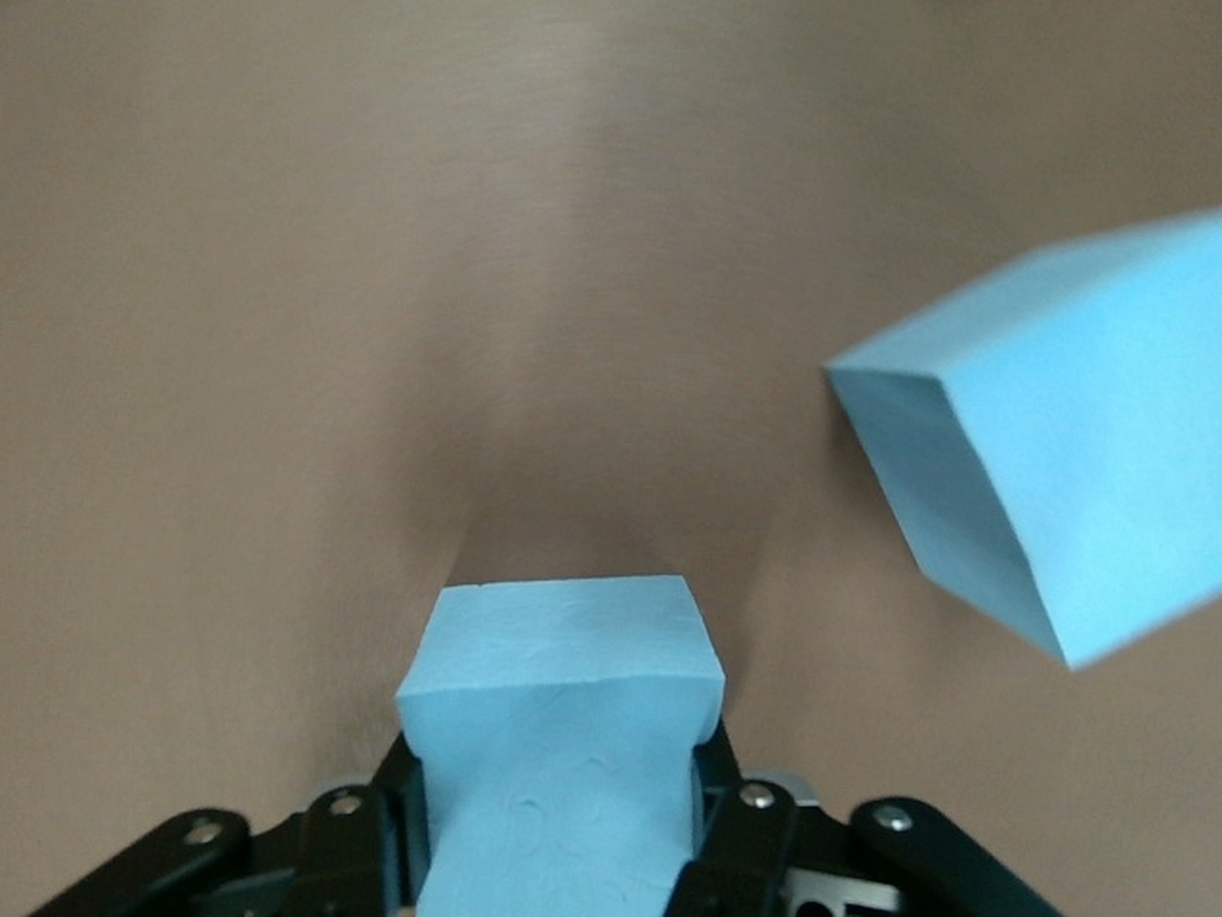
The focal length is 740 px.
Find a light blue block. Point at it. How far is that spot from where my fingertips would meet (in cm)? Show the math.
Where the fingertips would meet: at (566, 730), depth ≈ 16.4 cm
Light blue block: at (558, 702), depth ≈ 12.9 cm
Ahead = object depth - fingertip depth = 12.9 - 16.4 = -3.5 cm
Right of the fingertips ≈ 0.1 cm
Down from the fingertips ≈ -1.8 cm
Distance = sqrt(ahead^2 + right^2 + down^2) = sqrt((-3.5)^2 + 0.1^2 + (-1.8)^2) = 3.9 cm
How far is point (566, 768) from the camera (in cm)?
13.2
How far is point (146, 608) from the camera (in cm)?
17.9
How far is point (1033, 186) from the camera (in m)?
0.177
